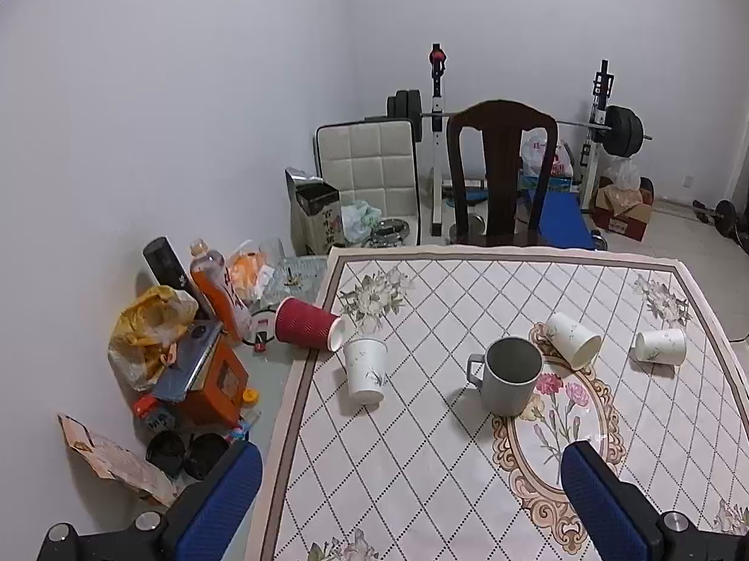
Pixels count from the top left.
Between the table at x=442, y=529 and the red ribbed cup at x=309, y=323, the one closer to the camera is the table.
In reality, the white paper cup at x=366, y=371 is 65 millimeters wide.
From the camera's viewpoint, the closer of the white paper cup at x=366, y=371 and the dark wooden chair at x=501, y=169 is the white paper cup.
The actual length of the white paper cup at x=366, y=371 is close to 109 millimeters.
